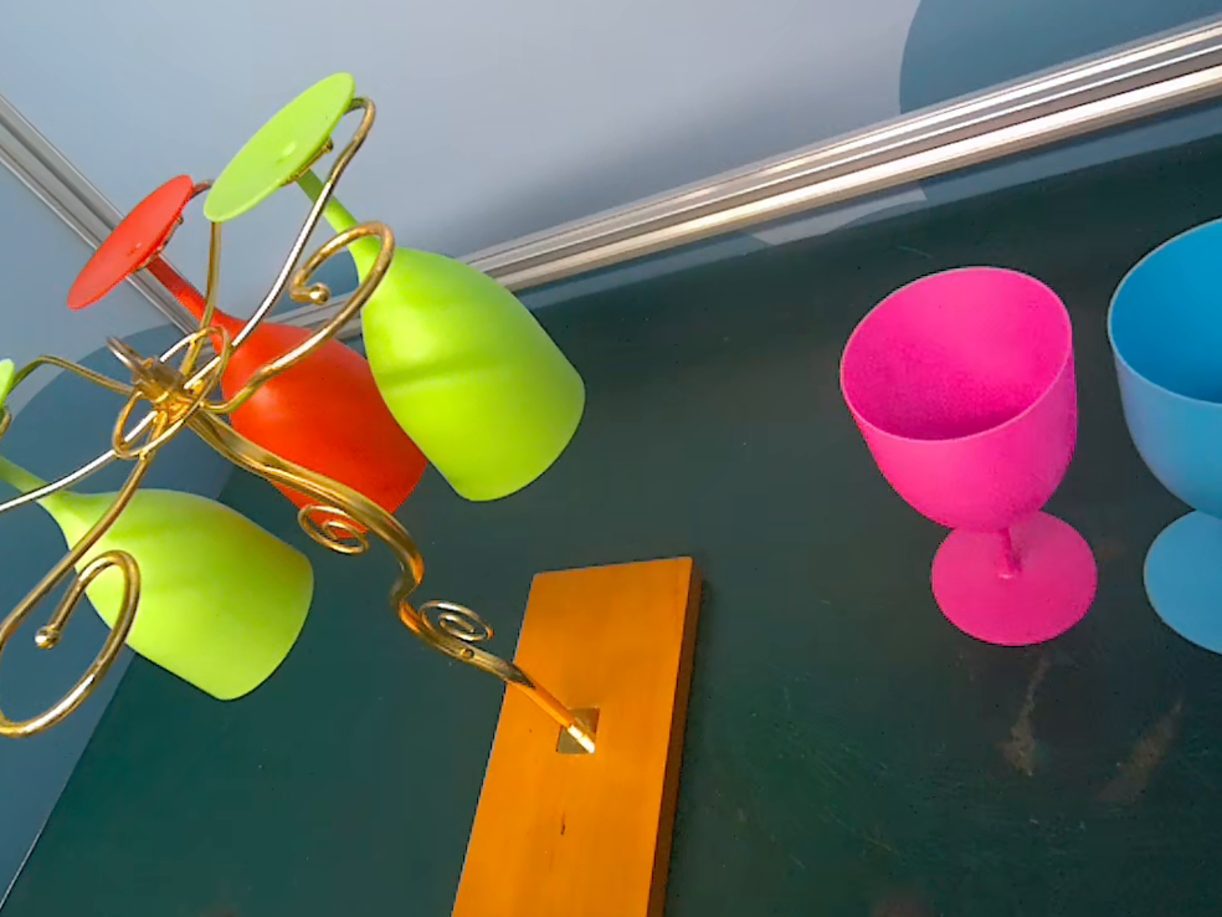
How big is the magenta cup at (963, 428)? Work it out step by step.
Physical size ~ 18.1 cm
Edge pixels: (948, 270), (984, 640)
Apparent size = sqrt((984 - 948)**2 + (640 - 270)**2) = 372 px
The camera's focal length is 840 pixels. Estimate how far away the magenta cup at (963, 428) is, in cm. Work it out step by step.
Depth = focal length * physical size / apparent size = 840 * 18.1 / 372 = 40.9 cm
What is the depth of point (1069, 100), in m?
0.502
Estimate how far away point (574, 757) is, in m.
0.487
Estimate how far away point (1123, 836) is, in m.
0.347
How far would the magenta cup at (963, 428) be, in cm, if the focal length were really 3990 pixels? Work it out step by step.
Depth = focal length * physical size / apparent size = 3990 * 18.1 / 372 = 194.1 cm
